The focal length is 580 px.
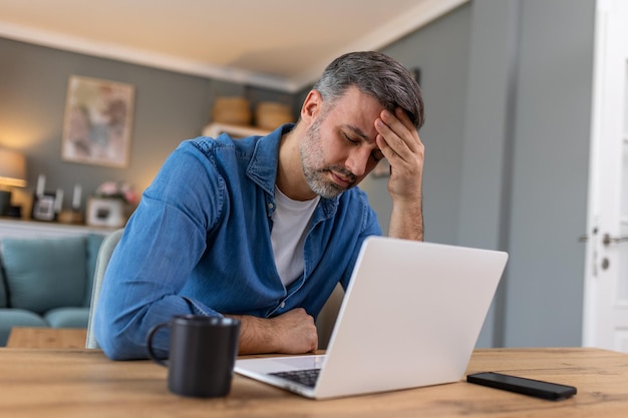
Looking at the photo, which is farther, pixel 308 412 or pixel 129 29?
pixel 129 29

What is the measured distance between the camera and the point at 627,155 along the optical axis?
8.19 feet

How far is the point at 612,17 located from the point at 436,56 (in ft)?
5.11

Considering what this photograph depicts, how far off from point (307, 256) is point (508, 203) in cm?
215

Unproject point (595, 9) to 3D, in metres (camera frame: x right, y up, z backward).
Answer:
(1.33, 0.94, -2.76)

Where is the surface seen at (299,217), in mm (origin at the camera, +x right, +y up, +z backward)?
(-32, -18, -1274)

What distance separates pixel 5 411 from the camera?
0.52 meters

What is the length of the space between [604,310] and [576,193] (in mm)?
603

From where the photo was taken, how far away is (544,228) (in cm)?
289

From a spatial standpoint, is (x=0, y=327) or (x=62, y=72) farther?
(x=62, y=72)

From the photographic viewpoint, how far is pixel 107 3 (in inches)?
169

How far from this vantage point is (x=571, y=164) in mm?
2773

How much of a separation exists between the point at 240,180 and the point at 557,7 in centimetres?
247

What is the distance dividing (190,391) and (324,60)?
16.0ft

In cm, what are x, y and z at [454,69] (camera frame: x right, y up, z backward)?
(89, 88, -369)

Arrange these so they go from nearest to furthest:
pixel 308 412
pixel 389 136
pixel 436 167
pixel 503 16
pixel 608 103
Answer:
pixel 308 412
pixel 389 136
pixel 608 103
pixel 503 16
pixel 436 167

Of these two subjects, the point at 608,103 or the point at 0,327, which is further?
the point at 0,327

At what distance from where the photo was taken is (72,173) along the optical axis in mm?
5184

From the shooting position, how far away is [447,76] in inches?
148

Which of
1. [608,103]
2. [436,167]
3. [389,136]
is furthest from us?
[436,167]

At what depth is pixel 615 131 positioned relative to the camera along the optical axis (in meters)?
2.42

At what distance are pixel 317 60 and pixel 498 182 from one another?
2673mm

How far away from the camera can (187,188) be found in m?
1.01
